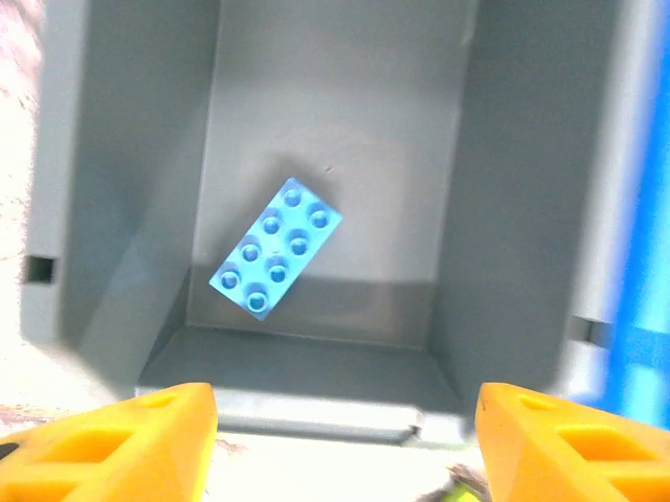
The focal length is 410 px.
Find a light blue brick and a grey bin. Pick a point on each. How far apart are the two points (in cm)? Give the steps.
Light blue brick: at (276, 248), depth ~ 19.4 cm
Grey bin: at (137, 158), depth ~ 13.6 cm
Gap across the image ~ 4.8 cm
Depth gap = 19.4 - 13.6 = 5.8 cm
Total distance = sqrt(gap across the image**2 + depth gap**2) = sqrt(4.8**2 + 5.8**2) = 7.5 cm
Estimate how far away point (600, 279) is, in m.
0.108
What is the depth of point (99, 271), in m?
0.118
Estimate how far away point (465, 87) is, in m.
0.208
